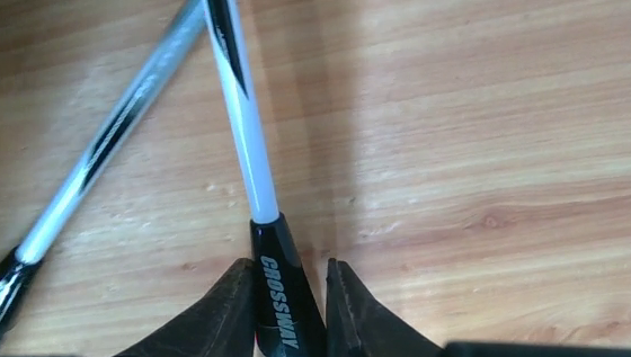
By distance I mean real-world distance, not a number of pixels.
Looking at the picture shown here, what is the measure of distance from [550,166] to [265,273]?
9.1 centimetres

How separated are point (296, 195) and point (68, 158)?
2.65 inches

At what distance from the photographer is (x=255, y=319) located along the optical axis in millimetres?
130

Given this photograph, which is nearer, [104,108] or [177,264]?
[104,108]

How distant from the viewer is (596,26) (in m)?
0.134

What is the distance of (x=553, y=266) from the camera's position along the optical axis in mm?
166

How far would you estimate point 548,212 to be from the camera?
15.7cm

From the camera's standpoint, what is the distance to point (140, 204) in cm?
14.4

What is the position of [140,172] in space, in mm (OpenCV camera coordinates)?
(-52, -2, 139)

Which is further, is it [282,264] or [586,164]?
[586,164]

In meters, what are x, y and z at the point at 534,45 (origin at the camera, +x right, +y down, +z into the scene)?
(0.058, -0.035, 0.134)

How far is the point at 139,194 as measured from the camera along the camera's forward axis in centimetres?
14.2

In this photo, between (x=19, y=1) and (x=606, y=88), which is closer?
(x=19, y=1)

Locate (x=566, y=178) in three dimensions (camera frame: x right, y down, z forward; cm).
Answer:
(7.6, 0.0, 15.2)

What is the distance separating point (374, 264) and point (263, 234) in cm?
4.7

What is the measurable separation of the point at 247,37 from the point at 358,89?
0.108 ft

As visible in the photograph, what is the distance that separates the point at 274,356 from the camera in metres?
0.133

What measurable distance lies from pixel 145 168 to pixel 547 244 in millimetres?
130

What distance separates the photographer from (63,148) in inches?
5.28

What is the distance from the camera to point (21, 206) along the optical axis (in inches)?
5.53

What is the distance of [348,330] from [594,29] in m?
0.106
